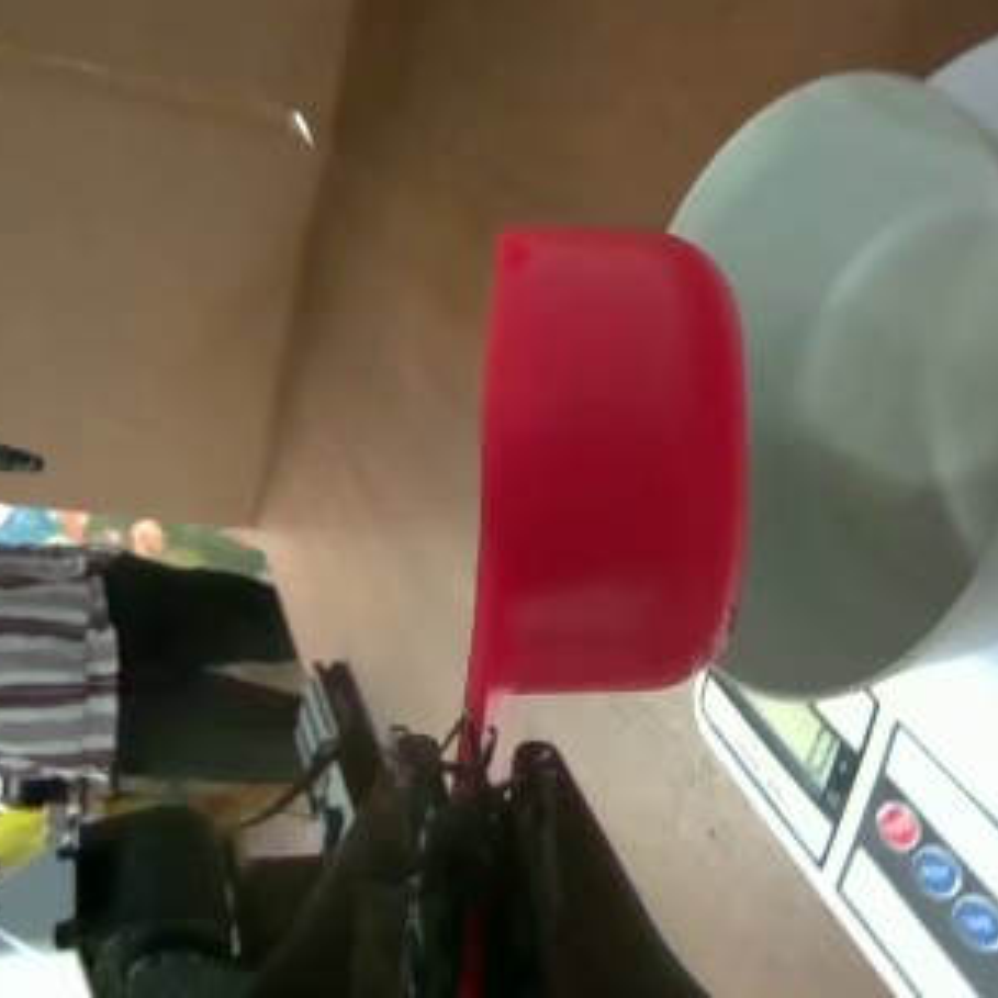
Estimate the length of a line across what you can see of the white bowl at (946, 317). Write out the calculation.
True size ≈ 10.0 cm
Opposite edges: (894, 76), (959, 652)
Size in the image = √((959 − 894)² + (652 − 76)²) = 580 px
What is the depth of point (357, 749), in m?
0.66
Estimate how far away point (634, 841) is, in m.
0.39
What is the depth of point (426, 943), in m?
0.06
